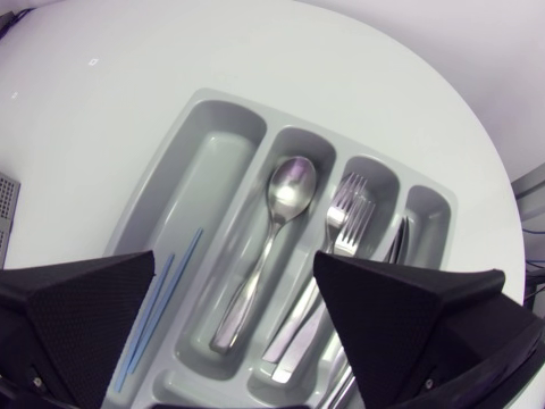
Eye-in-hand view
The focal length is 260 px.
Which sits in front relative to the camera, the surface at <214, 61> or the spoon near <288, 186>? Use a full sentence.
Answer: The nearer to the camera, of the surface at <214, 61> and the spoon near <288, 186>, is the spoon near <288, 186>.
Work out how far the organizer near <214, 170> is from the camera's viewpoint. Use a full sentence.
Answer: The organizer near <214, 170> appears at a camera distance of 0.265 m.
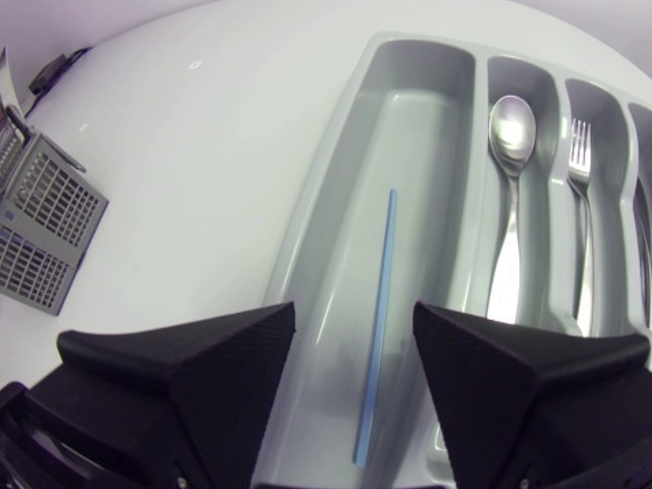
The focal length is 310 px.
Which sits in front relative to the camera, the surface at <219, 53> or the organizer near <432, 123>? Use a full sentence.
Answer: The nearer to the camera, of the surface at <219, 53> and the organizer near <432, 123>, is the organizer near <432, 123>.
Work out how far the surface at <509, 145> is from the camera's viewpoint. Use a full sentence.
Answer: The surface at <509, 145> appears at a camera distance of 0.190 m.
